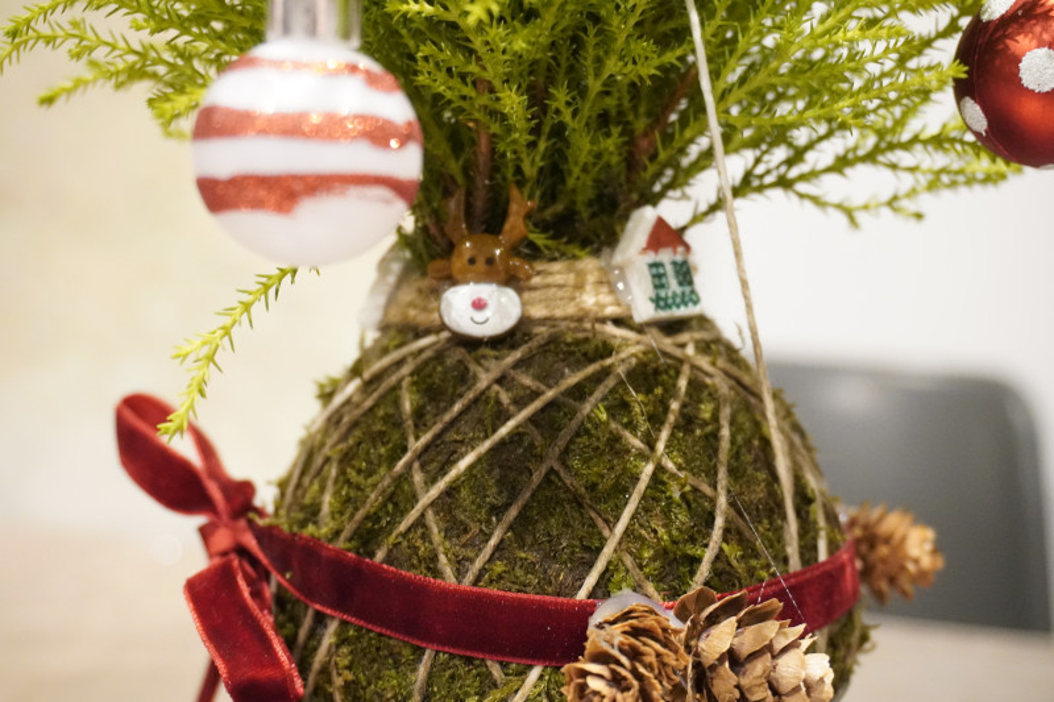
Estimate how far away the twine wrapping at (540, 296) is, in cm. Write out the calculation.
Endpoints: (382, 322), (629, 308)
Real size ~ 5.0 cm
Size in the image = sqrt((629 - 382)**2 + (322 - 308)**2) = 247 px
Focal length ~ 1580 px
Depth = focal length * real size / size in the image = 1580 * 5.0 / 247 = 32.0 cm
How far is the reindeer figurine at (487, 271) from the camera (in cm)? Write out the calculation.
Endpoints: (460, 190), (460, 335)
Real size ~ 2.6 cm
Size in the image = 335 - 190 = 145 px
Depth = focal length * real size / size in the image = 1580 * 2.6 / 145 = 28.3 cm
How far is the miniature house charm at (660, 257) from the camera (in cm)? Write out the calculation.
Endpoints: (639, 208), (662, 320)
Real size ~ 2.1 cm
Size in the image = sqrt((662 - 639)**2 + (320 - 208)**2) = 114 px
Depth = focal length * real size / size in the image = 1580 * 2.1 / 114 = 29.1 cm
